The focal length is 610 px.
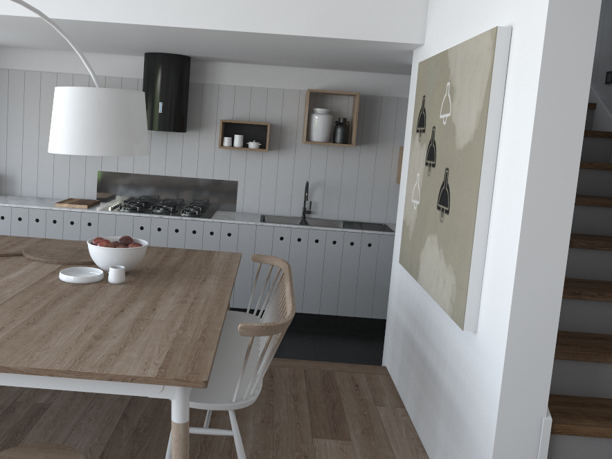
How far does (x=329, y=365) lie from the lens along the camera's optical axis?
4230 millimetres

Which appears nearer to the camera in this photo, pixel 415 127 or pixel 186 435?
pixel 186 435

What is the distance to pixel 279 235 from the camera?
209 inches

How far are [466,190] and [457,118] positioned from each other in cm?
38

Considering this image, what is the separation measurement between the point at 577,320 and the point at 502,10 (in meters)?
1.42

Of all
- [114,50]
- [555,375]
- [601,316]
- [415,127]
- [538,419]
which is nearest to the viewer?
[538,419]

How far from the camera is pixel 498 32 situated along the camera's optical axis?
2.39 metres

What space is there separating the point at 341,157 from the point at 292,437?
3.15 meters

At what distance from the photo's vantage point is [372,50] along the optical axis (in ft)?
13.8

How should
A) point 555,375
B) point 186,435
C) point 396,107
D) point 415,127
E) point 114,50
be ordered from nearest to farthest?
1. point 186,435
2. point 555,375
3. point 415,127
4. point 114,50
5. point 396,107

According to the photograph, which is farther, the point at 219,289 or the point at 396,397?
the point at 396,397

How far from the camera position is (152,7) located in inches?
145

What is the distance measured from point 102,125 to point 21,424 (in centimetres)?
161

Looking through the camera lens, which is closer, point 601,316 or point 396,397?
point 601,316

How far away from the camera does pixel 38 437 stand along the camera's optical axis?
115 inches

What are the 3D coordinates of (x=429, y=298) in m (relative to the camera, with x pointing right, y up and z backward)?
(0.65, -0.36, -3.32)

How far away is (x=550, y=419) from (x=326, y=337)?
9.80 ft

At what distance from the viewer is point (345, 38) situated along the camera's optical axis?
378 centimetres

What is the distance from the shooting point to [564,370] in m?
2.62

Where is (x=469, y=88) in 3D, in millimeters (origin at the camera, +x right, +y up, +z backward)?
(705, 609, -2677)

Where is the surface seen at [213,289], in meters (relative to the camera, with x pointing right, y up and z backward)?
(-0.46, -0.30, -3.04)

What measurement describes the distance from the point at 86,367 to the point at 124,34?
2.93 meters

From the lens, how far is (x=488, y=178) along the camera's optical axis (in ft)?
8.15
